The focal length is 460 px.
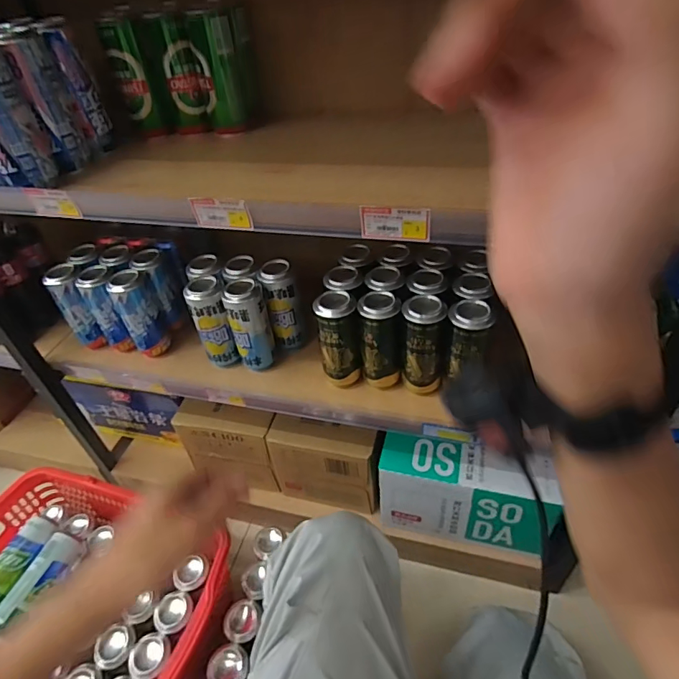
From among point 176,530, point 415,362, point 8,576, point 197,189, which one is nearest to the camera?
point 176,530

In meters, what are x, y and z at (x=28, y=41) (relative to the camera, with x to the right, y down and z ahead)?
(-0.369, -0.354, 0.549)

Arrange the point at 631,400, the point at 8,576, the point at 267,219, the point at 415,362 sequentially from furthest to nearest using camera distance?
1. the point at 8,576
2. the point at 415,362
3. the point at 267,219
4. the point at 631,400

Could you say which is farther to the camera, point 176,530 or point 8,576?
point 8,576

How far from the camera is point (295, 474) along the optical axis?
91.2 cm

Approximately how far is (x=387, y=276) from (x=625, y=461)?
20.40 inches

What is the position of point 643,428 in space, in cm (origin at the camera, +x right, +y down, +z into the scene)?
(13.8, 4.0, 20.9)

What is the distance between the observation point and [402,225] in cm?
48.7

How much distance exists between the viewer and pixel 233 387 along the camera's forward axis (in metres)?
0.793

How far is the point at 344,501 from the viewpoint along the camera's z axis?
3.041 ft

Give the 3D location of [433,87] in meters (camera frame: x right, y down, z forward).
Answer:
(0.033, -0.089, 0.163)

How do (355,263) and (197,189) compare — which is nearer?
(197,189)

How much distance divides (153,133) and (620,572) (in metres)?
0.810

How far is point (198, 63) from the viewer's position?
640 mm

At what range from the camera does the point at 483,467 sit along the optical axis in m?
0.766

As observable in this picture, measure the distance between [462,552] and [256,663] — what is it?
1.616 ft

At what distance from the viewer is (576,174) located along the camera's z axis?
0.525 feet

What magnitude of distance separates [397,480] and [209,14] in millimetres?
749

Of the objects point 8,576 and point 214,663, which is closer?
point 214,663

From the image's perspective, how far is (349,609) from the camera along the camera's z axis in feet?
1.840

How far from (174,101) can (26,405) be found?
0.934 metres

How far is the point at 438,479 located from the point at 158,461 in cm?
71.9

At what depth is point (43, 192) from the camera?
581mm
